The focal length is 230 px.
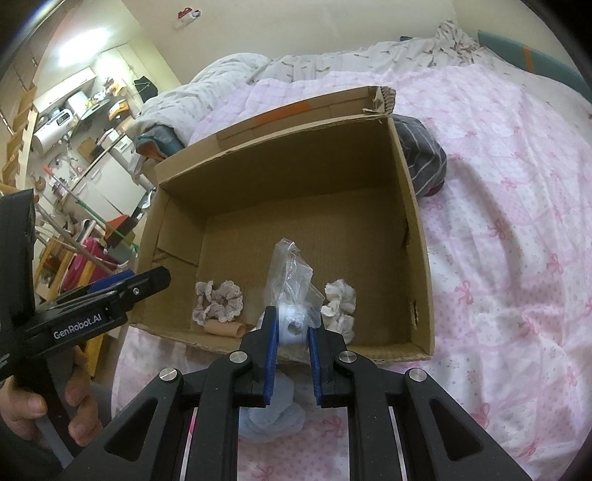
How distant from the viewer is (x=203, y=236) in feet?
1.092

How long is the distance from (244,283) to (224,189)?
0.121 metres

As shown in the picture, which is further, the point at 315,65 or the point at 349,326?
the point at 315,65

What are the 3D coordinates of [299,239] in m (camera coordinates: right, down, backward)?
(0.007, -0.020, -0.266)

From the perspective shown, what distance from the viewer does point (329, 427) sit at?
154 millimetres

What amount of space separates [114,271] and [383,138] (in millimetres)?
1764

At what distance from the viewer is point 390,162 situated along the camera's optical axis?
0.656 ft

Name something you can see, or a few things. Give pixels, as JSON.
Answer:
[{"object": "clear plastic bag", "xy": [292, 281]}]

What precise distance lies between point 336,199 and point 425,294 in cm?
17.7

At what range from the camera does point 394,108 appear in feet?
1.284

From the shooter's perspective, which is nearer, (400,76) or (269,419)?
(269,419)

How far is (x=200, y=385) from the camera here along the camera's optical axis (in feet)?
0.215

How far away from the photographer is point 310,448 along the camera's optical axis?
150 millimetres

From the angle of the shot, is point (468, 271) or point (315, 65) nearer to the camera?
point (468, 271)

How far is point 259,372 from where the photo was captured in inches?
2.89

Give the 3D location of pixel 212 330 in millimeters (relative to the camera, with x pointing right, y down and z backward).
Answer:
(-100, 90, -255)

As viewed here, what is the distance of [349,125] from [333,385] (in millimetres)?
189

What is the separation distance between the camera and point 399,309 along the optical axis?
19.6 cm
